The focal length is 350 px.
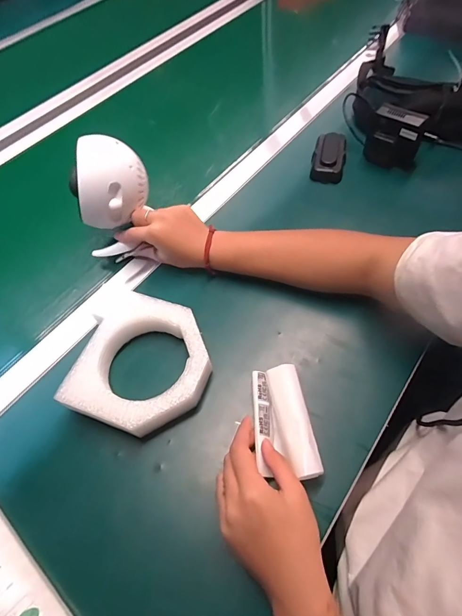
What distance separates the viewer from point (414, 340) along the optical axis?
389 millimetres

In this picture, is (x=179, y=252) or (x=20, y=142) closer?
(x=179, y=252)

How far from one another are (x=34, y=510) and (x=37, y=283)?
29.8 cm

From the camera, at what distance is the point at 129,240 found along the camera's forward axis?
0.48 m

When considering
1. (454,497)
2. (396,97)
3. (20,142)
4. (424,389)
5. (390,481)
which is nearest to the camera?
(454,497)

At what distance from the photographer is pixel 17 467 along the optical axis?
0.36m

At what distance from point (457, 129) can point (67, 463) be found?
0.75 metres

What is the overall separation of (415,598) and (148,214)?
1.502 ft

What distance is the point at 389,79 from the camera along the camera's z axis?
0.59 m

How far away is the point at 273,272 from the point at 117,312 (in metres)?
0.20

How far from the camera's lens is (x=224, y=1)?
1013 millimetres

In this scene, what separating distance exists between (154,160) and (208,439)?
101.2 centimetres

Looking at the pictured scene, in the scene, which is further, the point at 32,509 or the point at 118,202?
the point at 118,202

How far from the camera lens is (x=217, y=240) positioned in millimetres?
457

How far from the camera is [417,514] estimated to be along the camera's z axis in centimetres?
28.3

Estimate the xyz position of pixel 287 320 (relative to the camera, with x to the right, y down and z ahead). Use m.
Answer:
(0.070, 0.016, 0.425)

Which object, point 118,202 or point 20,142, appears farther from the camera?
point 20,142

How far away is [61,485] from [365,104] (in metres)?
0.74

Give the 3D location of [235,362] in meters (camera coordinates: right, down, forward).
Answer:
(0.005, 0.065, 0.410)

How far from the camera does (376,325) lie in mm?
405

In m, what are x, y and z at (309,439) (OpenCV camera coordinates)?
(0.075, 0.126, 0.333)

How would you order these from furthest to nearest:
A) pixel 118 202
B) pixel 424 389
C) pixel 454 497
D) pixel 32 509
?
pixel 424 389, pixel 118 202, pixel 32 509, pixel 454 497

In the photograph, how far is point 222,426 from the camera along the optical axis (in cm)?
37.6
